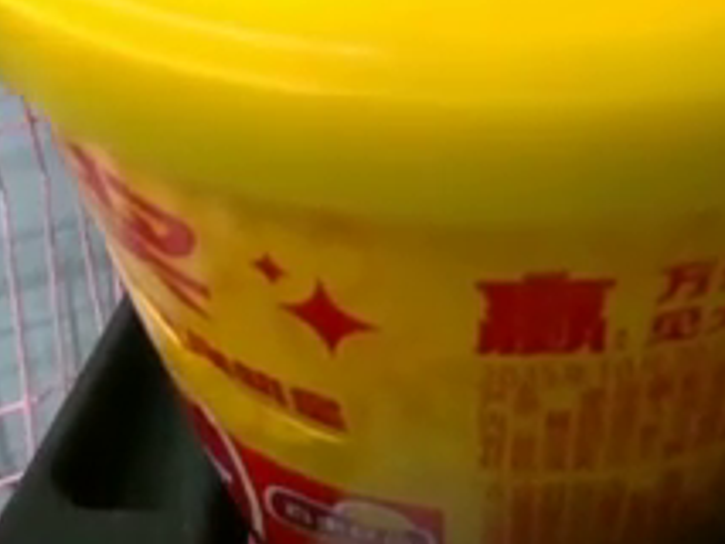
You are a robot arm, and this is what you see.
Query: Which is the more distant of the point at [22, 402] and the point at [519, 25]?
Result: The point at [22, 402].
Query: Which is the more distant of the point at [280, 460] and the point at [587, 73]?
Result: The point at [280, 460].
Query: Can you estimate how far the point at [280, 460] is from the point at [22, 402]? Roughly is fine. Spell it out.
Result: One thousand three hundred eleven millimetres.
